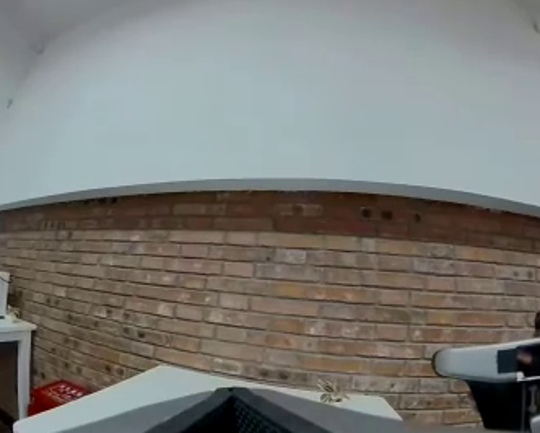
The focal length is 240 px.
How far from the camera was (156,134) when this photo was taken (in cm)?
92.6

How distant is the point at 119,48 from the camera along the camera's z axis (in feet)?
3.98

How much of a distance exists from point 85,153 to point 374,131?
120.9cm

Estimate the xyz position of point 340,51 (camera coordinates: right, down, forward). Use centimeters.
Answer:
(30.8, -69.0, 96.4)

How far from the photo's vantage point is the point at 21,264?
970 mm

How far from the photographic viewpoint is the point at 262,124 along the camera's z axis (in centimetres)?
87.6

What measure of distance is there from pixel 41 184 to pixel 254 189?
110.6cm

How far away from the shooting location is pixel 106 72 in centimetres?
114.9

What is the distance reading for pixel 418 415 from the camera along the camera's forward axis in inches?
24.56

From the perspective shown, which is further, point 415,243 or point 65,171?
point 65,171

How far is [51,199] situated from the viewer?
955mm

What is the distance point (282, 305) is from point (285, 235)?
0.25 m

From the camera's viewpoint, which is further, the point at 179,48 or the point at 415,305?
the point at 179,48

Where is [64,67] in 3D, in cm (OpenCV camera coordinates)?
(-138.4, -114.9, 129.1)

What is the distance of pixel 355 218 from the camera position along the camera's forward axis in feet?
2.88

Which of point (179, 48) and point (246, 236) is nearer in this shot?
point (246, 236)

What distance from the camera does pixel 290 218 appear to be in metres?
0.90

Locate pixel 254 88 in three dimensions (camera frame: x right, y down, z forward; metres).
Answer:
(-0.048, -0.503, 0.938)

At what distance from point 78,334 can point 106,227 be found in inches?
20.63

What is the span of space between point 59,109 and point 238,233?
1360 mm

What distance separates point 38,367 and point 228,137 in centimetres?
146.3
